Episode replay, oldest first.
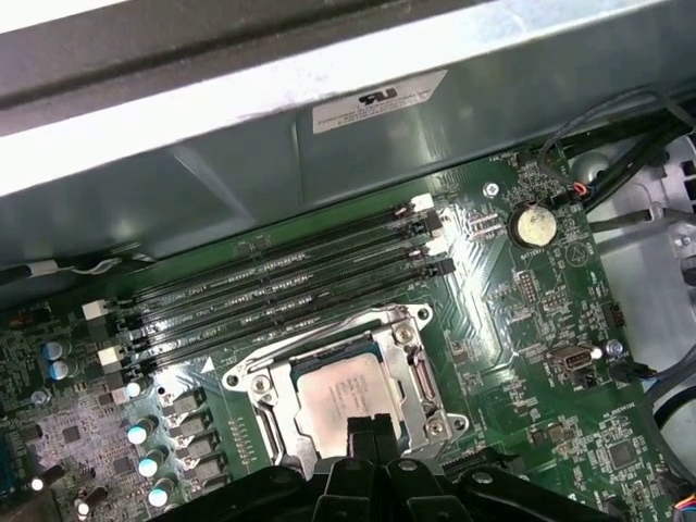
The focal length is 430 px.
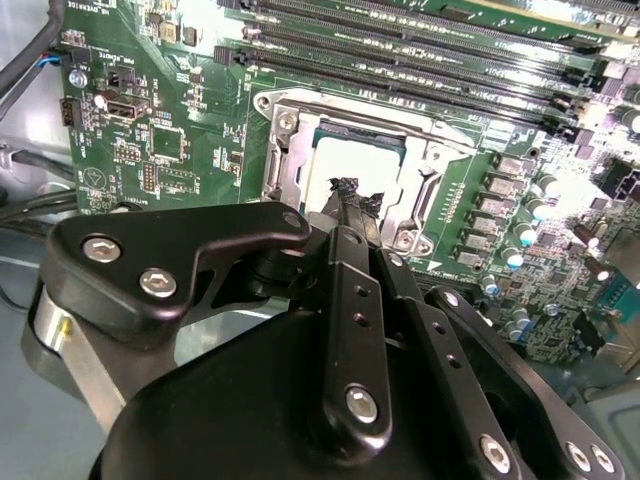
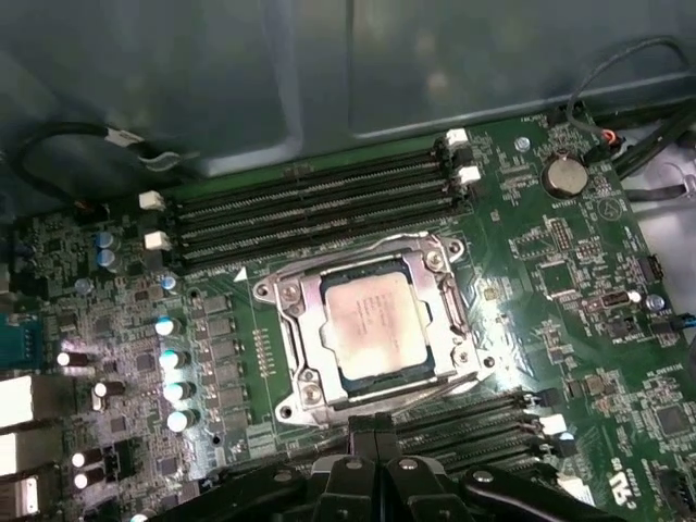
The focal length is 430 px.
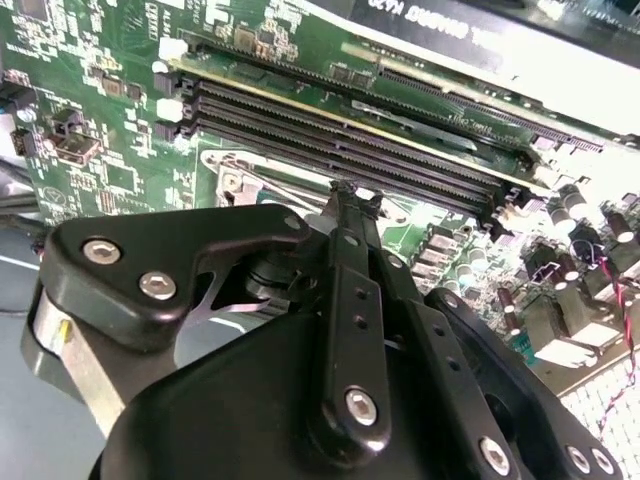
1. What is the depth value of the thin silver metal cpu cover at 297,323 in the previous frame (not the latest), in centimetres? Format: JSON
{"result_cm": 19.5}
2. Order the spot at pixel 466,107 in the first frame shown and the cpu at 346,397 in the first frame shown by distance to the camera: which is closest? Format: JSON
{"result": "spot at pixel 466,107 in the first frame shown"}
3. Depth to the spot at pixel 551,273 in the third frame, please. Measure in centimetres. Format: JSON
{"result_cm": 20.9}
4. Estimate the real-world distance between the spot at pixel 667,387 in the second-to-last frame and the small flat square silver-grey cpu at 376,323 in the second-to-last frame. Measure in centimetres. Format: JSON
{"result_cm": 13.8}
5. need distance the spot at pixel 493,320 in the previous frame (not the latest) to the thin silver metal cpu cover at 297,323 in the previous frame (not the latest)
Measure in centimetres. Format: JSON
{"result_cm": 9.1}
